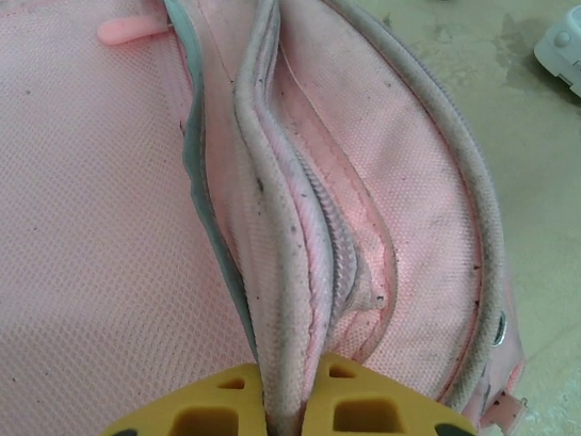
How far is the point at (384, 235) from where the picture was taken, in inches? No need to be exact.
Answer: 4 in
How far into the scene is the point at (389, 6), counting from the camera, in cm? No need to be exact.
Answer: 41 cm
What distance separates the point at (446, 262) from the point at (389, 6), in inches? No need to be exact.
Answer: 15 in
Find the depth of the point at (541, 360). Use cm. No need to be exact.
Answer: 27 cm
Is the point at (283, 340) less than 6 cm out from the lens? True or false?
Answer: False
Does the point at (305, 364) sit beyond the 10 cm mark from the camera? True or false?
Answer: False
